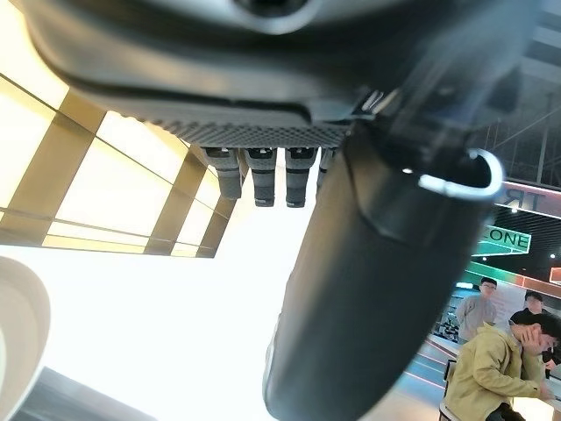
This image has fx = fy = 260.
Input: distance camera the point at (202, 110)
In millimetres, please. Leave out the unit.
Output: 54
Input: distance camera the point at (237, 131)
In millimetres, please. Leave out the unit.
Output: 65
Input: distance camera the point at (450, 293)
In millimetres, please. Leave out the unit.
Output: 50
Input: distance camera the point at (38, 339)
In millimetres, please. Leave out the unit.
Output: 238
Input: distance camera the point at (353, 274)
In millimetres, please. Leave out the unit.
Output: 52
Input: distance camera the point at (380, 312)
In millimetres, please. Leave out the unit.
Output: 54
Input: From where this photo was taken, how far away is the point at (285, 298) (millimetres)? Leave out the unit.
Output: 72
